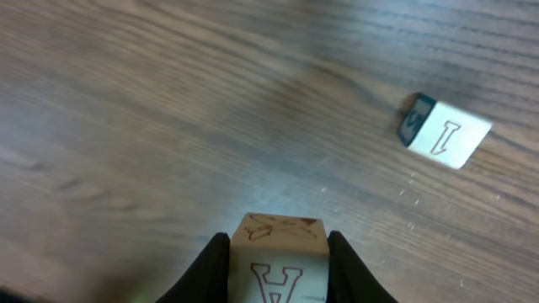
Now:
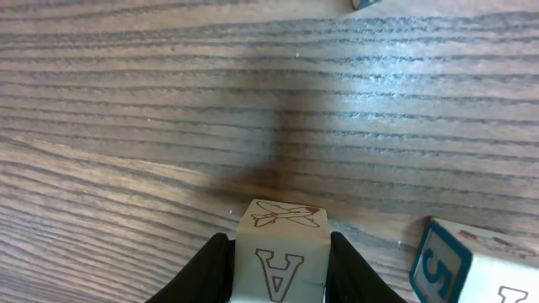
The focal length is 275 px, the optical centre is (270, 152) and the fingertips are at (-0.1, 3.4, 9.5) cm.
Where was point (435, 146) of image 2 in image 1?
[437, 43]
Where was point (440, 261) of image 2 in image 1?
[419, 113]
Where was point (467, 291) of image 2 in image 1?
[427, 124]
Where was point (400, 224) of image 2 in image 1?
[400, 95]
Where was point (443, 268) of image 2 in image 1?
[419, 116]
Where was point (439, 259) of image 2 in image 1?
[418, 112]
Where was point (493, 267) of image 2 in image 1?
[446, 109]
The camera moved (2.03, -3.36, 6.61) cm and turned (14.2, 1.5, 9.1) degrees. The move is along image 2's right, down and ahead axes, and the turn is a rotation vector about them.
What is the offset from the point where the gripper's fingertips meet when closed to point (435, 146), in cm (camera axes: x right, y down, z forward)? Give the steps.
Match in image 1: (437, 43)
Lens distortion: small
With the camera's turn undone = (437, 43) rotated by (-14.2, -1.5, -9.1) degrees = (403, 95)
Shift in y = 95 - 146 = -51 px
Pixels from centre = 95 - 152 = -57 px
Depth = (focal length × move down - pixels from centre × move ahead) / shift = (275 × (-3.36) - (-57) × 6.61) / (-51) = (-924 - (-376.77)) / (-51) = -547.23 / (-51) = 10.7 cm
Right of the camera = (x - centre x) × depth / focal length = (435 - 270) × 10.7 / 275 = 6.4 cm
Down from the camera = (y - centre y) × depth / focal length = (146 - 152) × 10.7 / 275 = -0.2 cm
From the fingertips = (right, down, depth) - fingertips = (6.4, -0.2, 10.7) - (-0.1, 3.4, 9.5) = (6.5, -3.6, 1.2) cm
Between the fingers? no
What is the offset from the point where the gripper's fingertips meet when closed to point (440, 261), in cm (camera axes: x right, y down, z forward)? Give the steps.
Match in image 1: (419, 113)
Lens distortion: small
With the camera's turn undone = (419, 113) rotated by (-14.2, -1.5, -9.1) degrees = (405, 159)
Shift in y = 159 - 261 = -102 px
Pixels from centre = 159 - 152 = 7 px
Depth = (focal length × move down - pixels from centre × move ahead) / shift = (275 × (-3.36) - 7 × 6.61) / (-102) = (-924 - 46.27) / (-102) = -970.27 / (-102) = 9.5 cm
Right of the camera = (x - centre x) × depth / focal length = (440 - 270) × 9.5 / 275 = 5.9 cm
Down from the camera = (y - centre y) × depth / focal length = (261 - 152) × 9.5 / 275 = 3.8 cm
From the fingertips = (right, down, depth) - fingertips = (5.9, 3.8, 9.5) - (-0.1, 3.4, 9.5) = (6.0, 0.4, 0.0) cm
Between the fingers? no
